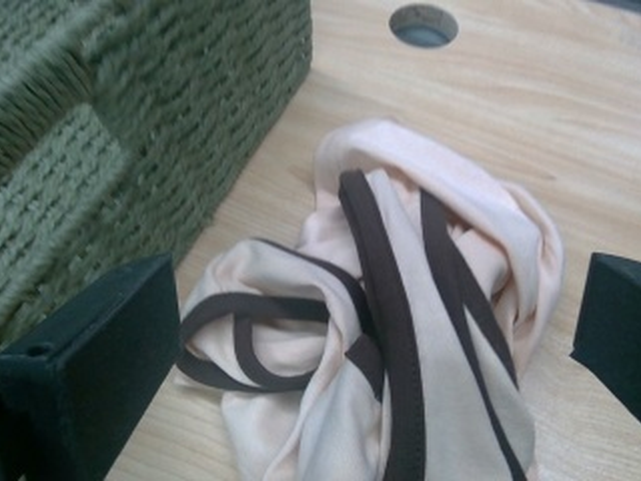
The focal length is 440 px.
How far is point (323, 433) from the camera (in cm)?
12.5
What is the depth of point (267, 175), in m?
0.248
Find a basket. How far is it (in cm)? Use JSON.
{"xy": [101, 105], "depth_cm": 14.0}
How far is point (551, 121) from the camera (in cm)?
27.3
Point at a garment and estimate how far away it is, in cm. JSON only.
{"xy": [363, 335], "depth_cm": 14.1}
